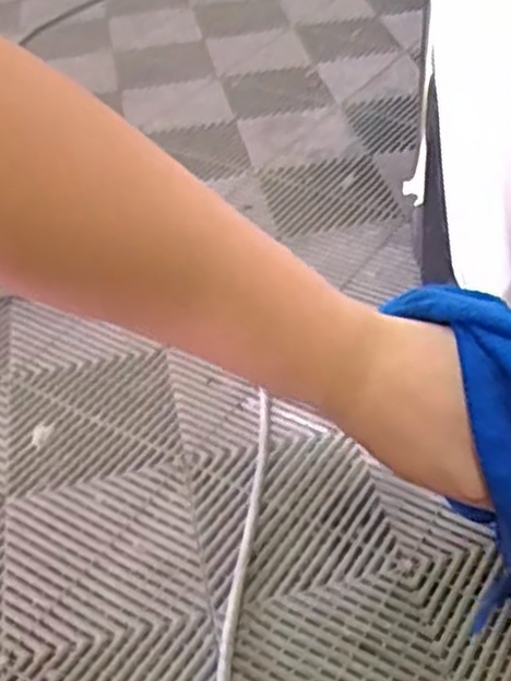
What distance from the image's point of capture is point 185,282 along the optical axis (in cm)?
38.4

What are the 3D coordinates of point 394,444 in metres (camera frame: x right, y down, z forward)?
(0.072, 0.054, 0.433)

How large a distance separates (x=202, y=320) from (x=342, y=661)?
53.5 cm

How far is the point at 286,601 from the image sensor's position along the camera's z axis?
34.08 inches

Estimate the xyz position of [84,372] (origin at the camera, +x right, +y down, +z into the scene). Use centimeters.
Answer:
(-23.0, 4.4, 116.4)

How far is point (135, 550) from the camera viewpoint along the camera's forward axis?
3.072ft

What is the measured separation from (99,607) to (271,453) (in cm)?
27.1

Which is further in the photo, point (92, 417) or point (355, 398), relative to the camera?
point (92, 417)

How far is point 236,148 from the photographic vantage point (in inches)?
64.61

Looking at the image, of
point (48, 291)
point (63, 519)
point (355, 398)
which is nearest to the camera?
point (48, 291)

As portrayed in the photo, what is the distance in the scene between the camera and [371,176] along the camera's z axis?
1483 mm

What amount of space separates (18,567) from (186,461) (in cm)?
22.1

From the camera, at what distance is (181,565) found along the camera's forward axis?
2.997ft

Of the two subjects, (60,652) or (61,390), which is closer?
(60,652)

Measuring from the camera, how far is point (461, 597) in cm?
85.4

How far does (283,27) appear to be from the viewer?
1.932m

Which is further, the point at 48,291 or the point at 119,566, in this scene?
the point at 119,566

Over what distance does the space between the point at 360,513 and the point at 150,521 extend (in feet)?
0.785

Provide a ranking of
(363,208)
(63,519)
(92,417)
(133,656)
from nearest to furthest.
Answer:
(133,656)
(63,519)
(92,417)
(363,208)

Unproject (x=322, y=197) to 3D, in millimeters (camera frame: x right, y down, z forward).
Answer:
(117, -246, 1455)

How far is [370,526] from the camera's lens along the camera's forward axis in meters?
0.924

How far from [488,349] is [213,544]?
22.96 inches

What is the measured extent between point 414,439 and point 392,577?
49.3 cm
